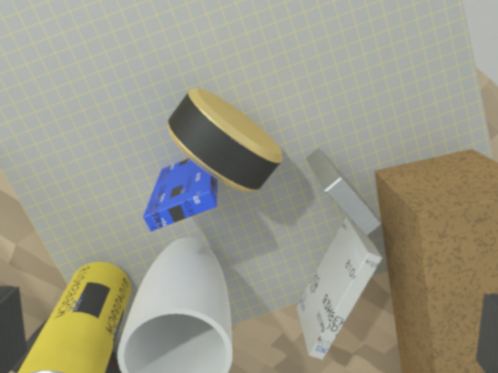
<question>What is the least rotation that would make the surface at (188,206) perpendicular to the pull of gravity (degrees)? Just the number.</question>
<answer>1</answer>
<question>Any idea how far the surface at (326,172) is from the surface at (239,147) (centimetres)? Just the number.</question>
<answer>8.0</answer>
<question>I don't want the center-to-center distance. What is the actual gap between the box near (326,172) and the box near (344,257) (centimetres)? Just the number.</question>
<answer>2.1</answer>
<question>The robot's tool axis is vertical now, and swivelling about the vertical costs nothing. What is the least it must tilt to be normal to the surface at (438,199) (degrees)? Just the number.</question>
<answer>90</answer>
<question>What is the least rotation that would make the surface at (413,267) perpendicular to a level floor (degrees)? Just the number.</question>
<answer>0</answer>
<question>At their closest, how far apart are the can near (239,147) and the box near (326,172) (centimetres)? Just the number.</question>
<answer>3.1</answer>
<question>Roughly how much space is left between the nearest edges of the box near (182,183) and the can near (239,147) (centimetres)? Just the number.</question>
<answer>0.5</answer>
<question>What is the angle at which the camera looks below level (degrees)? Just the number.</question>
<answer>68</answer>
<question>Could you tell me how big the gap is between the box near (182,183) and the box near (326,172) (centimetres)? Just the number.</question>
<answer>7.5</answer>
